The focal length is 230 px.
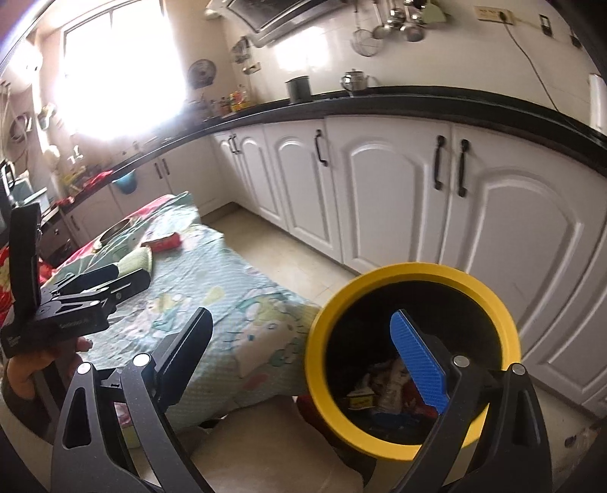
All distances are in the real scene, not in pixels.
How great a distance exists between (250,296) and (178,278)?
0.142m

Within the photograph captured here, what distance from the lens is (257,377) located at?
0.726 feet

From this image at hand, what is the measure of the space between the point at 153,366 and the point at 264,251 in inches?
50.26

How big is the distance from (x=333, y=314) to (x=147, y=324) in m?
0.257

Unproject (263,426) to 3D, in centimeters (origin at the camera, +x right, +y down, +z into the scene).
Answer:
(-4.5, 21.0, 21.4)

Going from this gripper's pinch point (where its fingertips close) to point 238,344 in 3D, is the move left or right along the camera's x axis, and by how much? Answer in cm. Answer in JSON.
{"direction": "left", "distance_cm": 6.7}

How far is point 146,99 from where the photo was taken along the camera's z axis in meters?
1.421

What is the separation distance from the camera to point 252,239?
1.464 meters

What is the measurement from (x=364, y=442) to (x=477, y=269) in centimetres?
50.4

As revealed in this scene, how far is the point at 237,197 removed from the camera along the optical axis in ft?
5.442

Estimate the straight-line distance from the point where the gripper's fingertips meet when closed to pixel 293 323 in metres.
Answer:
0.143

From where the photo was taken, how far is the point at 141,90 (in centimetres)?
135.2

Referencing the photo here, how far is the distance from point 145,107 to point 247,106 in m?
0.974

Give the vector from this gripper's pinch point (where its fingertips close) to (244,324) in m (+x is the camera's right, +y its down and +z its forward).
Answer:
(-0.064, 0.046, 0.112)

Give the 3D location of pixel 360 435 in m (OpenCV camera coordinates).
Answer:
(0.055, 0.174, 0.160)

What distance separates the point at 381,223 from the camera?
2.224ft

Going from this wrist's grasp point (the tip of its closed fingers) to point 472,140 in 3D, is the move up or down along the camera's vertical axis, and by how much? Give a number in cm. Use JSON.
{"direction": "up", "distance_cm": 25.1}

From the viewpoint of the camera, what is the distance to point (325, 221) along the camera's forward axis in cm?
92.1

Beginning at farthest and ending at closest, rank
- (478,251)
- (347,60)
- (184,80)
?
(184,80)
(347,60)
(478,251)

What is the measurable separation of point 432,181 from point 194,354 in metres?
0.553

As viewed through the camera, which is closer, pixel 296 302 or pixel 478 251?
pixel 296 302

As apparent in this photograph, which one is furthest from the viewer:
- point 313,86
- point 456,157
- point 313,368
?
point 313,86

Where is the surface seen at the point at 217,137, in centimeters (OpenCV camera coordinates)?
(-58.2, -76.9, 140.6)

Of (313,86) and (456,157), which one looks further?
(313,86)

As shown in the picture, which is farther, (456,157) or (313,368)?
(456,157)

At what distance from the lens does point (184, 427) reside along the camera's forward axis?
7.25 inches

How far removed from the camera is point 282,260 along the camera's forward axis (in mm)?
1239
